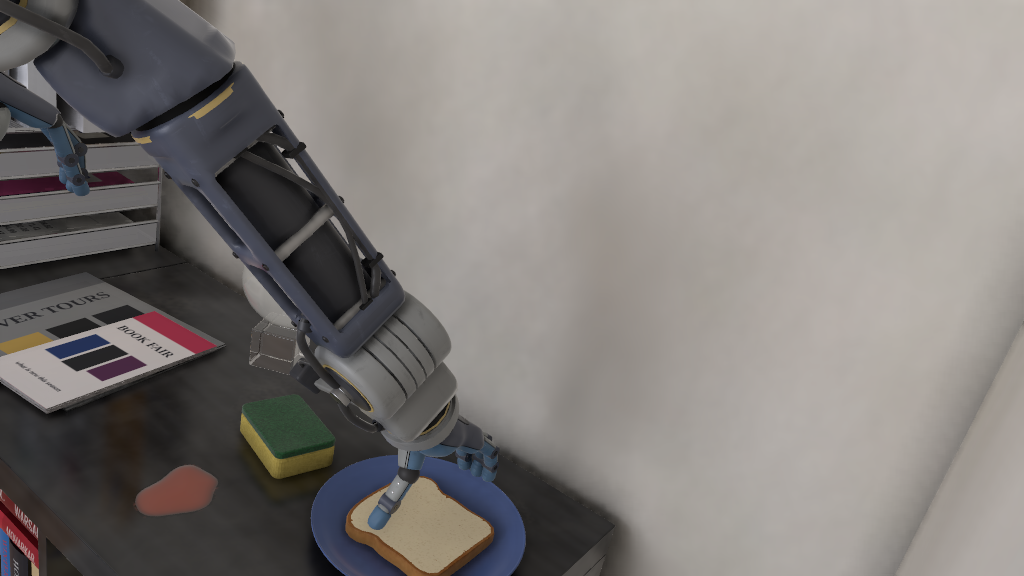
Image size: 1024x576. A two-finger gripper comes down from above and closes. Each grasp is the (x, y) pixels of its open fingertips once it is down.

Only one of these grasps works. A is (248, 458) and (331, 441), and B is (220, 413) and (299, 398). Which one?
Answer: A

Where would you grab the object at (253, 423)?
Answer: [[262, 475], [336, 448]]

